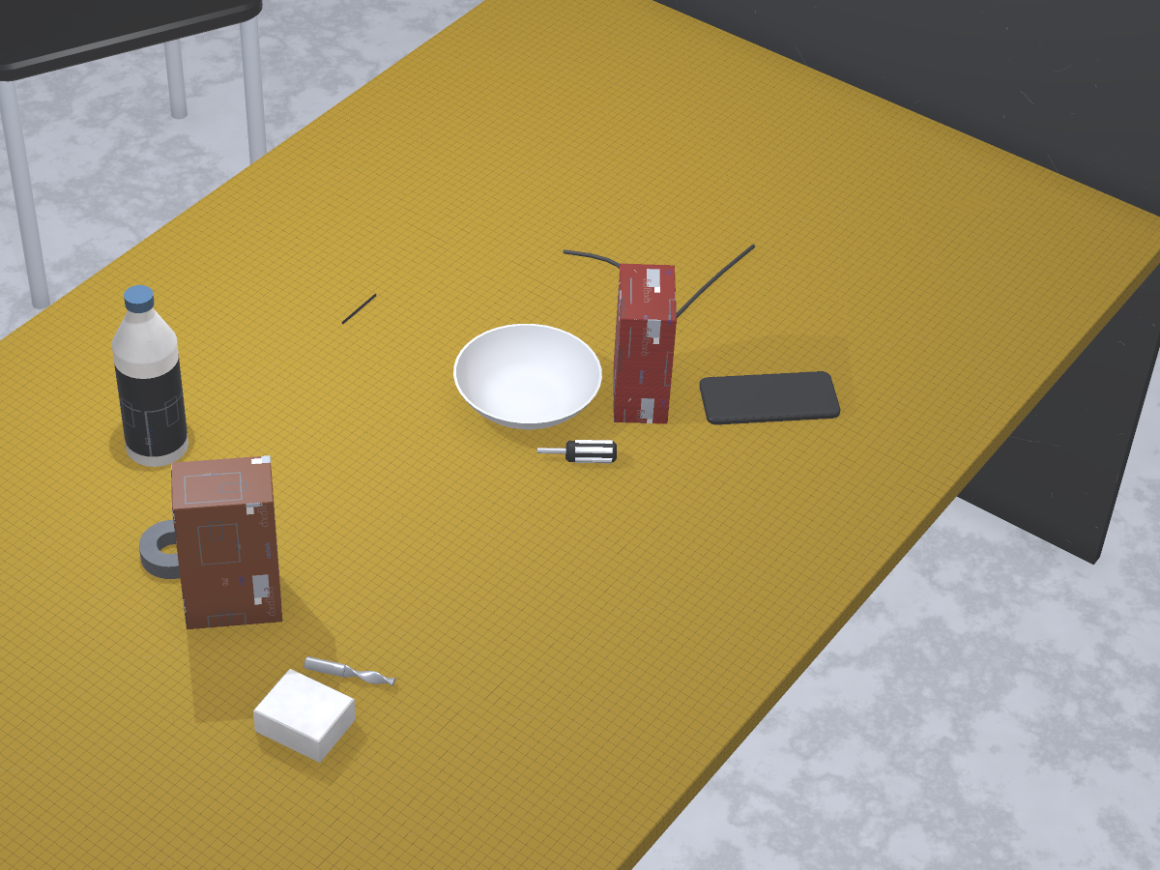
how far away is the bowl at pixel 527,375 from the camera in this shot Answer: 2.61 meters
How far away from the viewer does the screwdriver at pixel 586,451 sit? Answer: 2.50 meters
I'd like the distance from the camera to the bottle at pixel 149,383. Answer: 2.41 meters
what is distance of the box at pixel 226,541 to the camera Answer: 2.24 meters
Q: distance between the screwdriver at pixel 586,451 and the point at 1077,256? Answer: 0.72 meters
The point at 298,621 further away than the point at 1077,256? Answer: No
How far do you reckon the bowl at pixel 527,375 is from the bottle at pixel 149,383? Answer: 0.44 meters
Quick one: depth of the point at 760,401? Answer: 2.59 meters
